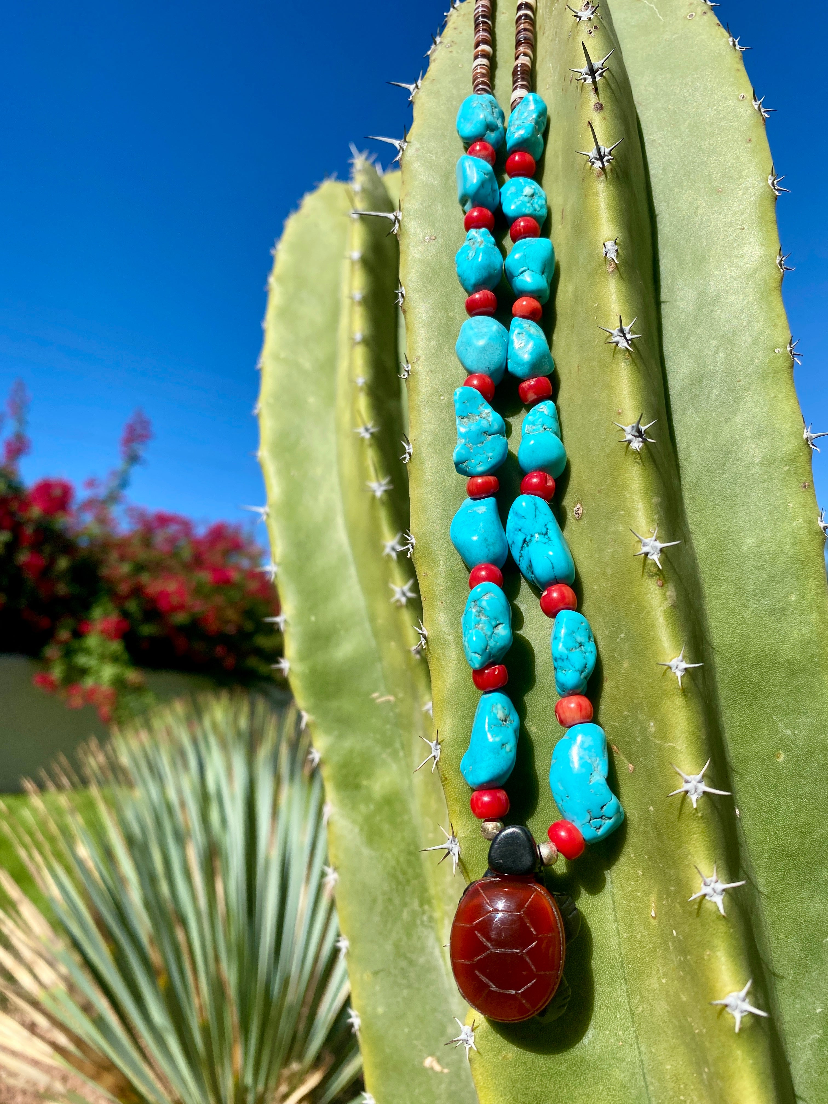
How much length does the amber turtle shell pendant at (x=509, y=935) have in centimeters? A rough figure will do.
5 centimetres
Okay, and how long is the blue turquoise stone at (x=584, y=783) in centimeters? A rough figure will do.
3 centimetres
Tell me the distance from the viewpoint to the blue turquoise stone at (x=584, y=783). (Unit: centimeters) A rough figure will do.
20 centimetres
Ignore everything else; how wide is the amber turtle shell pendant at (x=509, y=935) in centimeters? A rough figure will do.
3 centimetres
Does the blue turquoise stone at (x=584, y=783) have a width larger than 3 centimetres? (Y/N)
N
